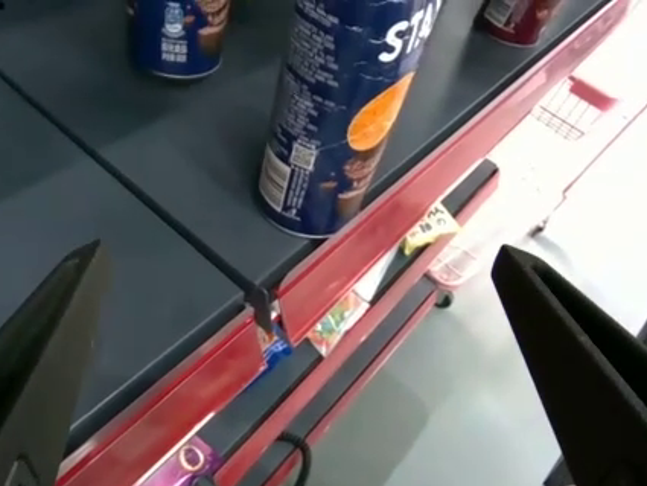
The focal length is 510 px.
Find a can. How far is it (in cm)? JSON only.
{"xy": [356, 37], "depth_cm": 20.9}
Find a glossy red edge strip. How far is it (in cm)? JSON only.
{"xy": [320, 281], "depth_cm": 30.4}
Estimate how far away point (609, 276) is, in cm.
162.6
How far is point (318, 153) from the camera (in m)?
0.257
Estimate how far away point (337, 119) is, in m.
0.241
